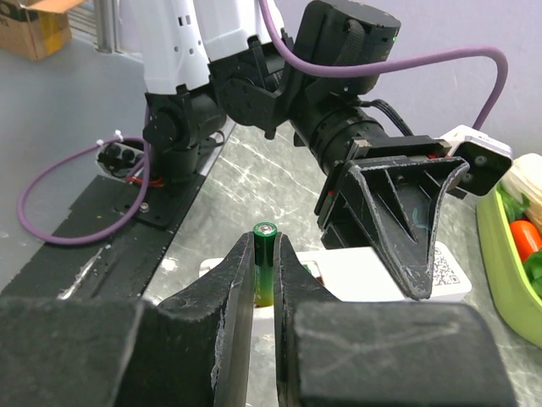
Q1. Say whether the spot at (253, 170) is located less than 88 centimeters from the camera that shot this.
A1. yes

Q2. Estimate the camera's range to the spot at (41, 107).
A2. 49.6 centimeters

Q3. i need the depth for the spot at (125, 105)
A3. 55.6 centimeters

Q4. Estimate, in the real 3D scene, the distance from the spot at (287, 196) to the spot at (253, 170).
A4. 7.2 centimeters

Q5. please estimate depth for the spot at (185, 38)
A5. 33.1 centimeters

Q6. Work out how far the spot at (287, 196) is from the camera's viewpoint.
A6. 52.6 centimeters

